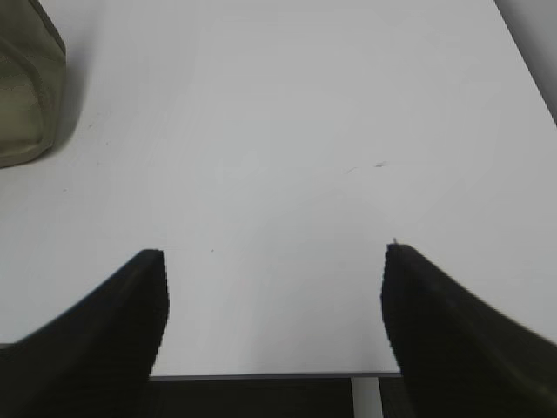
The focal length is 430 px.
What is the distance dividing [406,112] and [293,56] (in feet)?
0.445

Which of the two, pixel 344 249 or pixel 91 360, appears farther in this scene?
pixel 344 249

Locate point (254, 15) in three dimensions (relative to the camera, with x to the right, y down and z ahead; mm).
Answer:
(-30, -205, 494)

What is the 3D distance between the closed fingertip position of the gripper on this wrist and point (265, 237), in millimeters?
217

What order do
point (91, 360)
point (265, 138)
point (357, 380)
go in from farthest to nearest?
point (265, 138) → point (357, 380) → point (91, 360)

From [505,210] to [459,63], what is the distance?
0.567 feet

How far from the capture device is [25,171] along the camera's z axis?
0.393 m

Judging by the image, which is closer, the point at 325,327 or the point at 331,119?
the point at 325,327

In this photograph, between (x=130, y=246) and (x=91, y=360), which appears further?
(x=130, y=246)

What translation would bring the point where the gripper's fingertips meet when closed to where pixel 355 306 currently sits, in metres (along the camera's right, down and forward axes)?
(0.053, 0.054, 0.177)

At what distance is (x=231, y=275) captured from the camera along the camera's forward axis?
0.322 metres

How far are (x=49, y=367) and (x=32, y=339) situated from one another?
12 mm

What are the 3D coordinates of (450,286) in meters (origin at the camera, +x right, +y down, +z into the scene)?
(0.037, 0.020, 0.094)

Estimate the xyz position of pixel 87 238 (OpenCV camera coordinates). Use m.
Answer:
(-0.158, 0.037, 0.353)

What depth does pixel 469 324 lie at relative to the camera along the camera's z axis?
0.079 meters

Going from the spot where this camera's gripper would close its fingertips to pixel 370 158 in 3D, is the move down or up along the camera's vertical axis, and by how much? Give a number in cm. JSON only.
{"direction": "up", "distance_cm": 5.6}

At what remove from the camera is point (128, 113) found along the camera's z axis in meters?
0.427

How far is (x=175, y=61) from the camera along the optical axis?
1.528ft

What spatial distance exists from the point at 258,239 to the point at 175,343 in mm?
96

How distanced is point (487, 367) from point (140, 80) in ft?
1.489

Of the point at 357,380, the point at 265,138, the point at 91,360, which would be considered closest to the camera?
the point at 91,360

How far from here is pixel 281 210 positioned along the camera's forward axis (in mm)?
350

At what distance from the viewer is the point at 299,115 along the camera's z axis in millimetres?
407

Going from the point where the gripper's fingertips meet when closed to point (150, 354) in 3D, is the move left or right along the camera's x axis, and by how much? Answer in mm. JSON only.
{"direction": "left", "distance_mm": 31}

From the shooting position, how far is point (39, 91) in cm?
37.0

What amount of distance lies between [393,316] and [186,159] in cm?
30.5

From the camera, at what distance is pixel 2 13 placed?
327 mm
